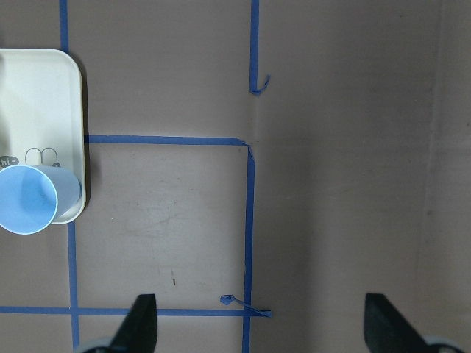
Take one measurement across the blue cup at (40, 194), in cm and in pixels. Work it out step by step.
Physical size ≈ 7.4 cm
Opposite edges: (40, 165), (40, 230)
Size in the image = 230 - 165 = 65 px
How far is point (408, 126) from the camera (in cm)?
45.0
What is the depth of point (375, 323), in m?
0.134
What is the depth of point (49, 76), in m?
0.434
